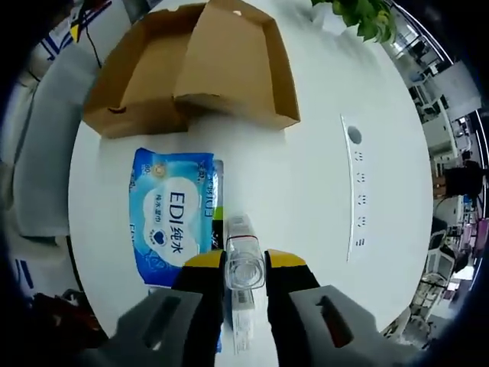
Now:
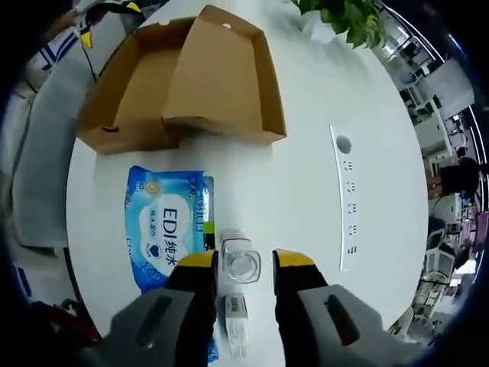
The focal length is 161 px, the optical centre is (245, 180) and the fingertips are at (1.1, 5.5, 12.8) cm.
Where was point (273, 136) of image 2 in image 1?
[287, 120]
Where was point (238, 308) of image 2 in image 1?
[245, 299]
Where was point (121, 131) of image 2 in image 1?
[128, 112]
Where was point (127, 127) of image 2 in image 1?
[135, 107]
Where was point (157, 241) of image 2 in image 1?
[162, 227]
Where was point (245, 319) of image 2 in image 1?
[252, 310]
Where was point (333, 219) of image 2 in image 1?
[342, 210]
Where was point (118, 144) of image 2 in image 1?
[124, 124]
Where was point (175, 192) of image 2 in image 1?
[183, 175]
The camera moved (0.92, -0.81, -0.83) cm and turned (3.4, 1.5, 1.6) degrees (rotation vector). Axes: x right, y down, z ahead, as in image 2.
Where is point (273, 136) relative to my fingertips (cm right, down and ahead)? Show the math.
Same point in image 1: (287, 120)
Lens distortion: small
Without the rotation = (287, 120) rotated by (-3.4, -1.5, -1.6) degrees = (280, 130)
Disparity in x = 280 - 273 = 7 px, too small to triangulate
Estimated depth: about 20.7 cm
Right of the camera: about 3.8 cm
Down from the camera: about -5.9 cm
From the fingertips = (right, down, depth) - fingertips = (3.8, -5.9, 20.7) - (1.1, 5.5, 12.8) = (2.7, -11.4, 7.9) cm
Between the fingers? no
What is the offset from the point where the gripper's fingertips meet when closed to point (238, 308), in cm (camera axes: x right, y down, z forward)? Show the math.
Same point in image 1: (245, 299)
Lens distortion: too large to triangulate
Estimated depth: about 16.3 cm
Right of the camera: about -0.8 cm
Down from the camera: about 16.9 cm
From the fingertips = (right, down, depth) - fingertips = (-0.8, 16.9, 16.3) - (1.1, 5.5, 12.8) = (-1.9, 11.4, 3.5) cm
Between the fingers? no
